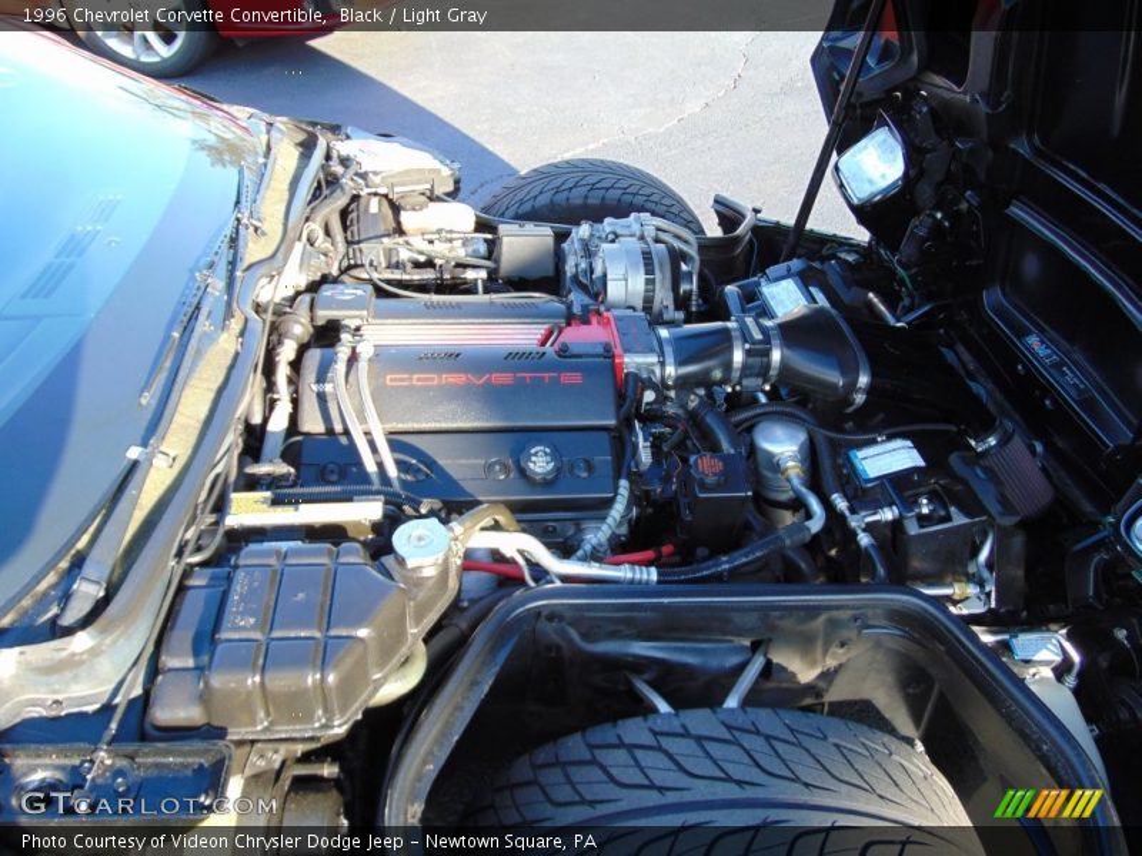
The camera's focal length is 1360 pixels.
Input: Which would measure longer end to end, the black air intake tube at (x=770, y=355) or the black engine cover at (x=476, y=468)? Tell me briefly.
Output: Looks like the black engine cover.
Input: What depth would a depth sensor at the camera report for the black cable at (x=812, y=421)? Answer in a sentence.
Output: That's 216 cm.
